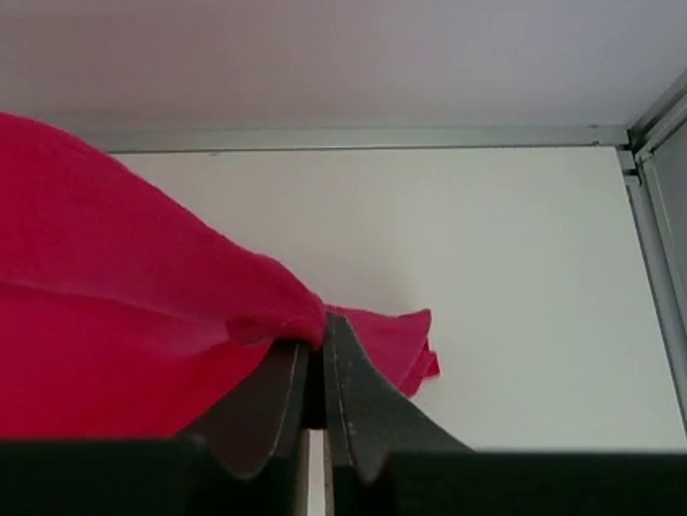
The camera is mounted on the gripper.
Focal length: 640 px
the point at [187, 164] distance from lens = 60.7 cm
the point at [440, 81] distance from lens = 59.1 cm
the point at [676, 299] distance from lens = 63.3 cm
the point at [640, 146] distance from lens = 69.3 cm
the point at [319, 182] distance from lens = 61.2 cm
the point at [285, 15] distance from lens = 49.2 cm
